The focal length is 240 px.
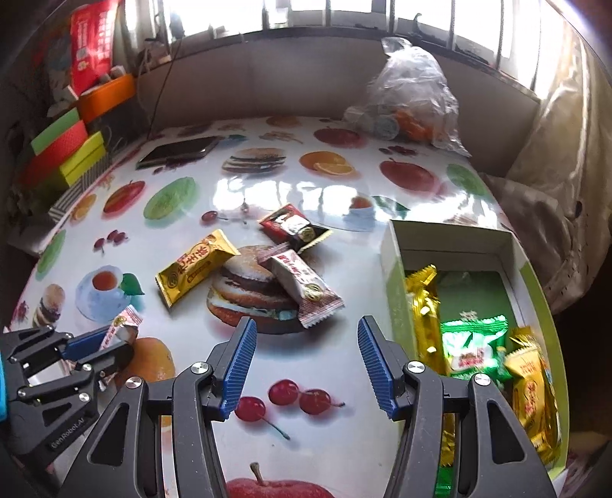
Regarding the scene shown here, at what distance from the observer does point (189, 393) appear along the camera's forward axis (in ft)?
0.20

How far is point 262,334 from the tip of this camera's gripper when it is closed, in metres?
0.05

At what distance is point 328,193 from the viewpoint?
0.26 metres

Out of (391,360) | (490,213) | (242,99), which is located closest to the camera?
(391,360)

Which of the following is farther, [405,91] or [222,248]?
[405,91]

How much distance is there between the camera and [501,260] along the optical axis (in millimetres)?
185

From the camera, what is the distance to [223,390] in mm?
69

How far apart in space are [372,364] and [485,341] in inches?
3.96

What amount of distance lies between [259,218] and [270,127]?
0.912ft

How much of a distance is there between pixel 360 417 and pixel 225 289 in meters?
0.14

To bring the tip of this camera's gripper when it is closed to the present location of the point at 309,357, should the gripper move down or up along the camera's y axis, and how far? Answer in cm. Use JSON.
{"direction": "down", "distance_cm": 2.9}

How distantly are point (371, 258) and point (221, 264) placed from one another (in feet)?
0.43

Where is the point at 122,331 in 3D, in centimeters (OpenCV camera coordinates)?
(-14.1, 5.5, 13.5)

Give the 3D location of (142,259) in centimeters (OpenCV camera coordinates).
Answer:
(-17.0, -0.1, 20.4)

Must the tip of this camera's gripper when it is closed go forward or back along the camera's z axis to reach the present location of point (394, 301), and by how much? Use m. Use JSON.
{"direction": "forward", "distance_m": 0.028}

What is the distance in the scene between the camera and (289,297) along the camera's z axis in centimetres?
17.8

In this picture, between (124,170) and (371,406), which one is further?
(124,170)

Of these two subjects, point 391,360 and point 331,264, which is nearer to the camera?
point 391,360

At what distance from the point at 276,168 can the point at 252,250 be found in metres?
0.15

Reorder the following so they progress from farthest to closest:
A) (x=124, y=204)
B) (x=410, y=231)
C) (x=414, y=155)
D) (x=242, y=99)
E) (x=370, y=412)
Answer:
1. (x=242, y=99)
2. (x=414, y=155)
3. (x=124, y=204)
4. (x=410, y=231)
5. (x=370, y=412)

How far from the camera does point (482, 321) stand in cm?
13.6

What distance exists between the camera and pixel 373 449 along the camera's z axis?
0.11 m

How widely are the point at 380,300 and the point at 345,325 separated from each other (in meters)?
0.04

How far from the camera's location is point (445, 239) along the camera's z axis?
18.5 centimetres

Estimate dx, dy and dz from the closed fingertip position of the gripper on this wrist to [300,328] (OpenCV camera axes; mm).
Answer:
(-5, 11, 33)

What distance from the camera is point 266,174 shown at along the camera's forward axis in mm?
290

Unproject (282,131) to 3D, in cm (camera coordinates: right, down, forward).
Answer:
(-4.3, -23.9, 38.9)
